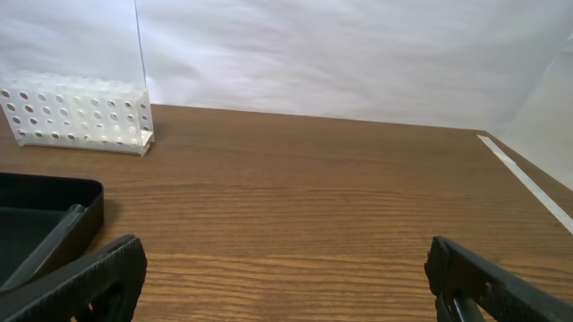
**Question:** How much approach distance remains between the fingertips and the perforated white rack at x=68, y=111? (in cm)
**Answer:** Approximately 31.5 cm.

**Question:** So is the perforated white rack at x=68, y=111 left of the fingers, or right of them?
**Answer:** I'd say left.

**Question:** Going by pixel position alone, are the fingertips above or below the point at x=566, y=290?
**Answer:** In the picture, the fingertips are above the point at x=566, y=290.

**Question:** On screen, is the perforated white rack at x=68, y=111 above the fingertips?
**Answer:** Yes.

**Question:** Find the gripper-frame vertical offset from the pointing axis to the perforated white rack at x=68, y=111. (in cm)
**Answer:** It's 5.5 cm down in the gripper's frame.

